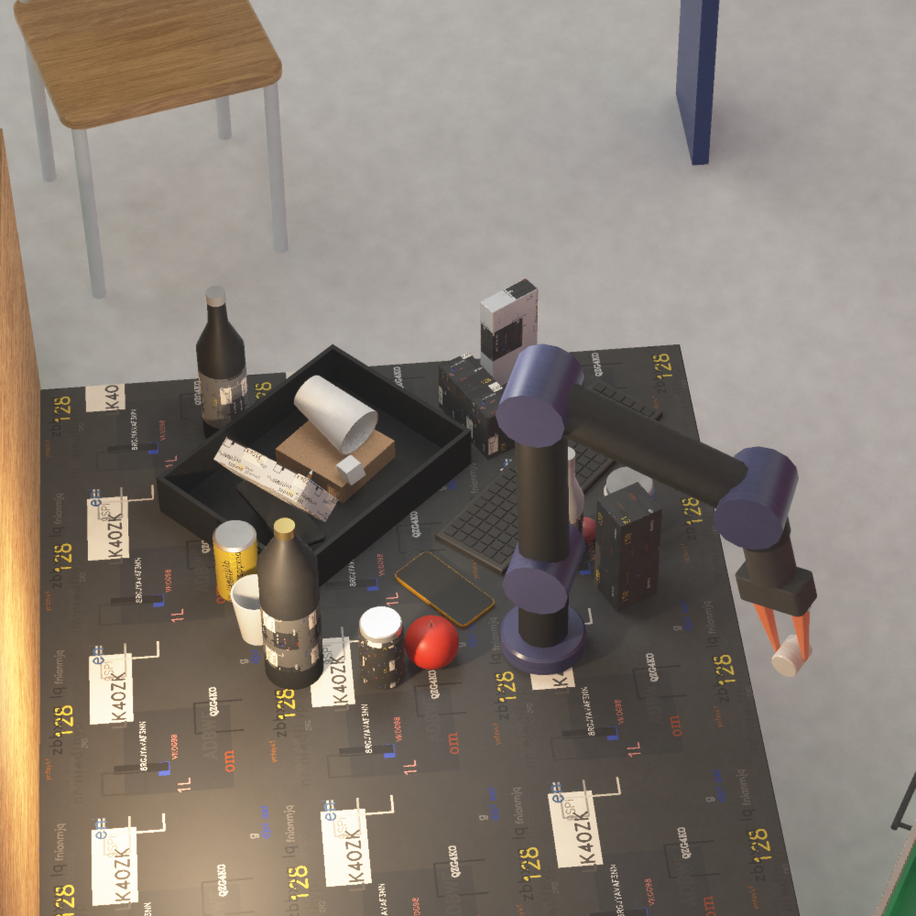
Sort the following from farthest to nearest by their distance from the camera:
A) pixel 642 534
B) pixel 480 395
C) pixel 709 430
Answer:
pixel 709 430, pixel 480 395, pixel 642 534

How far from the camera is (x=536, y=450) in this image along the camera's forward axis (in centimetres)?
425.2

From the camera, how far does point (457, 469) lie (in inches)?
190.55

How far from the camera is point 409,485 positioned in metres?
4.746

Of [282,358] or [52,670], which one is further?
[282,358]

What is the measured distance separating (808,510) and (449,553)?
3.703 ft

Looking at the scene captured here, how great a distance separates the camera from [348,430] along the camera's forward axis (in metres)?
4.758

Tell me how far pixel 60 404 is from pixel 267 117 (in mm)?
1132

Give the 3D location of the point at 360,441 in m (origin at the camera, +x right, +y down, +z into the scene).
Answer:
(-0.154, -0.025, 4.835)

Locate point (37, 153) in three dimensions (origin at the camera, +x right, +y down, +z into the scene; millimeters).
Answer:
(-879, -636, 6376)

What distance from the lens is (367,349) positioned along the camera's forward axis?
234.41 inches

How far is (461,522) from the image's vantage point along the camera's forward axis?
475.3 centimetres

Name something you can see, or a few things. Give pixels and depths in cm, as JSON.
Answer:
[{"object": "cup", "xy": [336, 414], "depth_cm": 477.3}, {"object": "box", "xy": [627, 546], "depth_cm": 454.7}]

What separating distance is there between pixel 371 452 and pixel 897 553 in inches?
47.56

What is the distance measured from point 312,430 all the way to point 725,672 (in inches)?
31.08

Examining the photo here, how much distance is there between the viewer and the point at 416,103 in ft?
21.258

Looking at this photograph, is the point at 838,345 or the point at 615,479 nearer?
the point at 615,479

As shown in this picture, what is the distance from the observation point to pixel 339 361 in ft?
16.248
